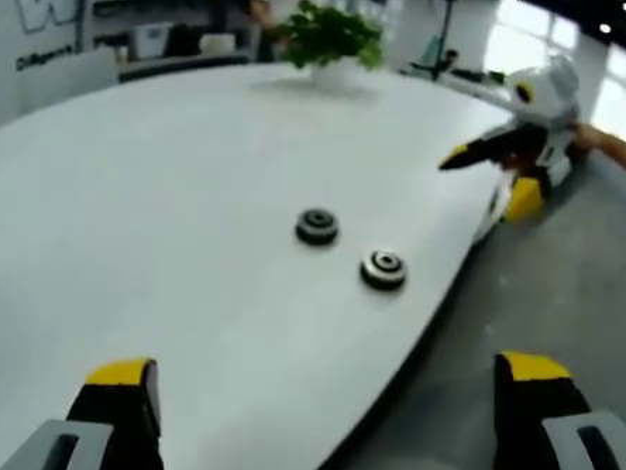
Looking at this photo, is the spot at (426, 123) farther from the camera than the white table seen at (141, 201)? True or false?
true
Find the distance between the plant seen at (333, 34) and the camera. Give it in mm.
It's 734 millimetres away.
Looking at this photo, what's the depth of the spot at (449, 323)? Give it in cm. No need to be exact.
Maybe 25 centimetres.
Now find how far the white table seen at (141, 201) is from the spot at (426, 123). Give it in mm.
Close to 735 millimetres.
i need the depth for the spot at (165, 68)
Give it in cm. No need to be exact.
The depth is 215 centimetres.
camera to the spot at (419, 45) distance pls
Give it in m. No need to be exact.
Maybe 3.96 metres.
